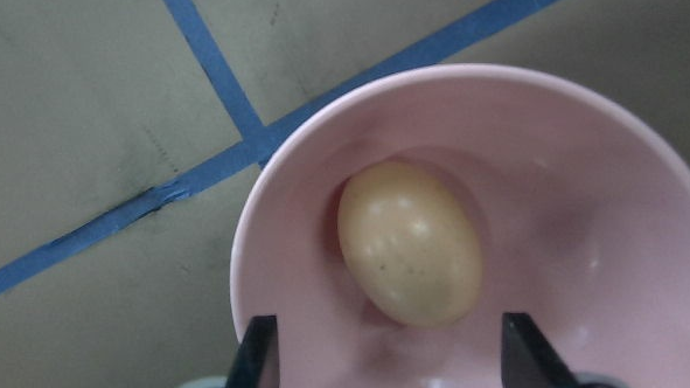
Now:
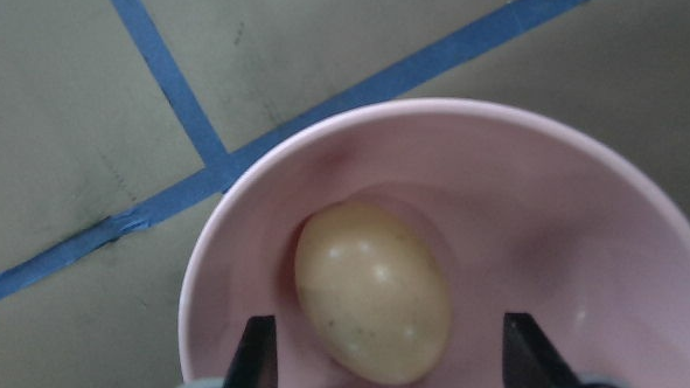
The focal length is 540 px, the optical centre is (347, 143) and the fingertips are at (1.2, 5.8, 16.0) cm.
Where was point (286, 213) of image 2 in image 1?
[325, 175]
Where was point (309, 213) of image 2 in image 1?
[348, 176]
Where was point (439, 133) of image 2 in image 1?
[465, 99]
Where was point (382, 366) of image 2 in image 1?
[419, 312]
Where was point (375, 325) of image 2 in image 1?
[413, 273]
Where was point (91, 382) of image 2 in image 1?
[135, 343]
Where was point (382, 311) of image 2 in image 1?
[419, 261]
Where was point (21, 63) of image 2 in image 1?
[70, 45]
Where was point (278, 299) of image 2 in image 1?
[319, 256]
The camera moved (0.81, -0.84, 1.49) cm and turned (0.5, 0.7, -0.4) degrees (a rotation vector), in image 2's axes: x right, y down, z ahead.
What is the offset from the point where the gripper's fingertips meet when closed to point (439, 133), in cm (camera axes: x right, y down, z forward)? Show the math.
Match in image 1: (465, 99)
Lens distortion: small
With the camera's turn undone = (465, 99) rotated by (-0.5, -0.7, 0.4) degrees = (458, 105)
Disparity in y = 105 - 133 = -28 px
Pixels from centre = 105 - 143 = -38 px
Depth = (focal length * move down - pixels from centre * move ahead) / disparity = (540 * (-0.84) - (-38) * 1.49) / (-28) = (-453.6 - (-56.62)) / (-28) = -396.98 / (-28) = 14.2 cm
Right of the camera = (x - centre x) * depth / focal length = (439 - 347) * 14.2 / 540 = 2.4 cm
Down from the camera = (y - centre y) * depth / focal length = (133 - 143) * 14.2 / 540 = -0.3 cm
Offset = (right, down, depth) - fingertips = (2.4, -0.3, 14.2) - (1.2, 5.8, 16.0) = (1.2, -6.1, -1.8) cm
Is that point where the fingertips would close? no
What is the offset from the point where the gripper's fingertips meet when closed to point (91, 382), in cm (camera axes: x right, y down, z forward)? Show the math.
Match in image 1: (135, 343)
Lens distortion: small
With the camera's turn undone = (135, 343) rotated by (-0.5, -0.7, 0.4) degrees = (125, 348)
Disparity in x = 125 - 91 = 34 px
Pixels from centre = 125 - 347 = -222 px
Depth = (focal length * move right - pixels from centre * move ahead) / disparity = (540 * 0.81 - (-222) * 1.49) / 34 = (437.4 - (-330.78)) / 34 = 768.18 / 34 = 22.6 cm
Right of the camera = (x - centre x) * depth / focal length = (91 - 347) * 22.6 / 540 = -10.7 cm
Down from the camera = (y - centre y) * depth / focal length = (382 - 143) * 22.6 / 540 = 10.0 cm
Offset = (right, down, depth) - fingertips = (-10.7, 10.0, 22.6) - (1.2, 5.8, 16.0) = (-11.9, 4.2, 6.6) cm
Is that point where the fingertips would close? no
